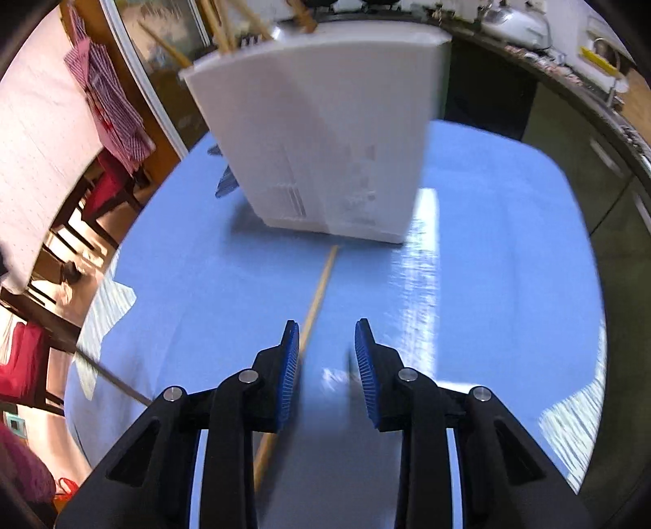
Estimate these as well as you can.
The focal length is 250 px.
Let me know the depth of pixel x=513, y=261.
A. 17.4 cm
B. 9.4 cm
A. 17.4 cm
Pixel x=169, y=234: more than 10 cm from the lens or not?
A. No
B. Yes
B. Yes
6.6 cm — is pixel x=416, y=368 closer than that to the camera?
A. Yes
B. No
B. No
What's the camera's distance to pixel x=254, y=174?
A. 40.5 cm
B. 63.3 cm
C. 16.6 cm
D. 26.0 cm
C. 16.6 cm
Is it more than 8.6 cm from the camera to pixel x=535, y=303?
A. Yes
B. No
A. Yes
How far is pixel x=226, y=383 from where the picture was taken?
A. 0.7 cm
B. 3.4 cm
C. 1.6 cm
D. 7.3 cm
D. 7.3 cm
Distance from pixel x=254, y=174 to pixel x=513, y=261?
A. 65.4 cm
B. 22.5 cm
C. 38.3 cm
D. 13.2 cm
B. 22.5 cm
